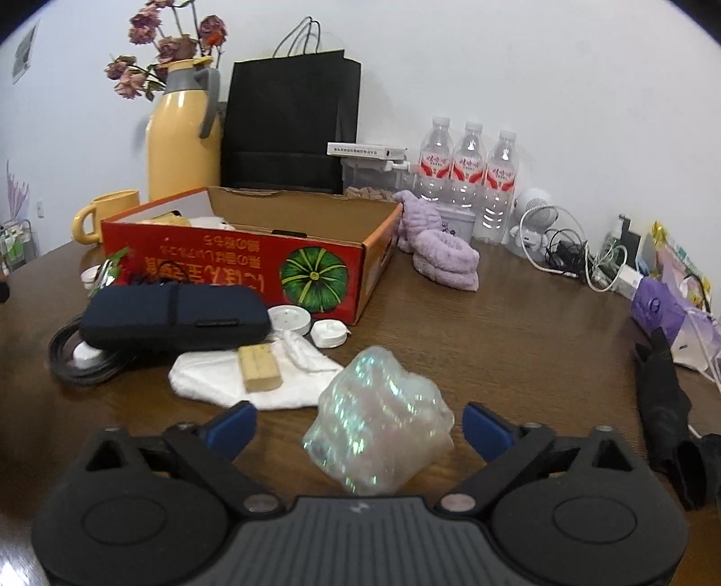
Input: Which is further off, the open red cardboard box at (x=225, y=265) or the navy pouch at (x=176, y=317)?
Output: the open red cardboard box
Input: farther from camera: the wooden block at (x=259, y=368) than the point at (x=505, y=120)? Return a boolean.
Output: false
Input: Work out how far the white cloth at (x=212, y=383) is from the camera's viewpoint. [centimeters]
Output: approximately 18.7 centimeters
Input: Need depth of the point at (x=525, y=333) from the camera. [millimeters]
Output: approximately 308 millimeters
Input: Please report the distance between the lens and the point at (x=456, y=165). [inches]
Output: approximately 21.2 inches
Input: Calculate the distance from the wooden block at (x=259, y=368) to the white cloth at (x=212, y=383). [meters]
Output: approximately 0.031 meters
